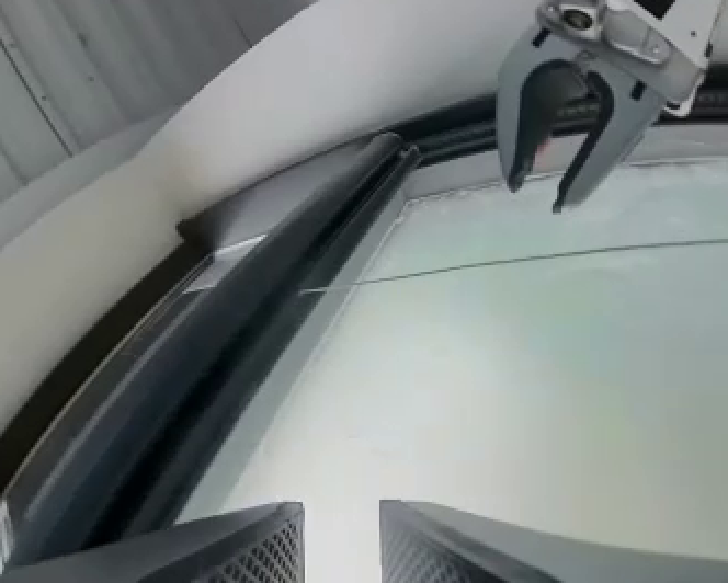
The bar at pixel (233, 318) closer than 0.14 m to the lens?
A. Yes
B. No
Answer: B
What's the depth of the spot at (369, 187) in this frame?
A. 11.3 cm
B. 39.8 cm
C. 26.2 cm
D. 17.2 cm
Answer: B
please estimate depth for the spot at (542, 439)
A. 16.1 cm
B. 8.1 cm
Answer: A
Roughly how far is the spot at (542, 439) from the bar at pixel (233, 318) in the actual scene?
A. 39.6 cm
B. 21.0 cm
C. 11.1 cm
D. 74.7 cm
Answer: B
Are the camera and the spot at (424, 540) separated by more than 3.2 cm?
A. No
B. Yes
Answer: B
